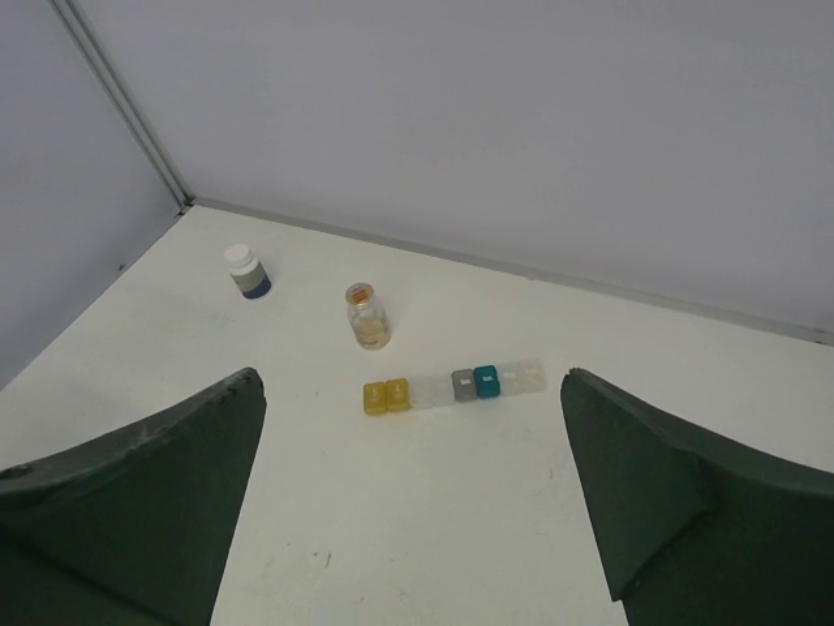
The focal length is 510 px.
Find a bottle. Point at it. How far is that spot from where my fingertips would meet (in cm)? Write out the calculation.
Where the fingertips would meet: at (414, 376), depth ≈ 14.9 cm
Bottle: at (366, 312), depth ≈ 67.5 cm
Ahead = object depth − fingertip depth = 67.5 − 14.9 = 52.6 cm
Right of the fingertips ≈ -6.8 cm
Down from the fingertips ≈ -2.3 cm
Straight-line distance = √(ahead² + right² + down²) = √(52.6² + (-6.8)² + (-2.3)²) = 53.1 cm
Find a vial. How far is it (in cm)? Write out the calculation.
Position in the image: (248, 273)
Edge pixels: (232, 247), (262, 296)
Apparent span = √((262 − 232)² + (296 − 247)²) = 57 px
Actual span ≈ 9.2 cm
Distance from the camera = focal length × actual span / apparent span = 510 × 9.2 / 57 = 82.3 cm
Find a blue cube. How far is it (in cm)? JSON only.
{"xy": [488, 384], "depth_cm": 63.8}
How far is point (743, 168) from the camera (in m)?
0.546
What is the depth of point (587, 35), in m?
0.513
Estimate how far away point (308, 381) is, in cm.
70.8
